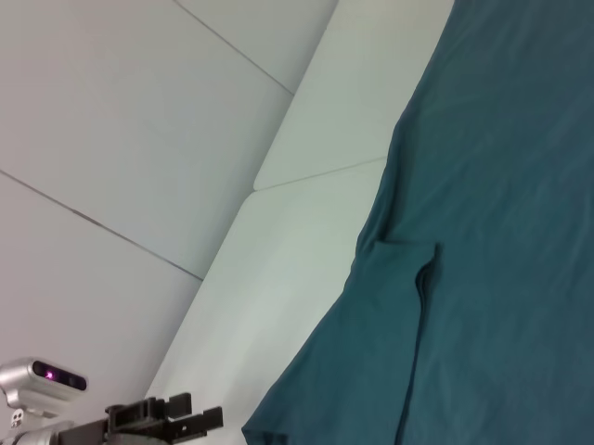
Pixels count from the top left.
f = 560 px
**Question:** When you look at this photo, can you tell me which of the two, the surface at (238, 326) or the surface at (535, 289), is positioned farther away from the camera that took it?
**Answer:** My answer is the surface at (238, 326).

**Question:** How far from the surface at (27, 86) is the surface at (135, 341)?
**Answer:** roughly 16.5 inches

**Question:** Range to the surface at (92, 132)?
**Answer:** That's 34.1 inches.

**Question:** If I'm looking through this camera, how far away is the surface at (10, 167)?
**Answer:** 31.9 inches, roughly.

**Question:** Depth to the surface at (135, 341), please.
**Answer:** It's roughly 35.7 inches from the lens.

**Question:** 56 inches — is the surface at (27, 86) closer than that to the camera?
**Answer:** yes

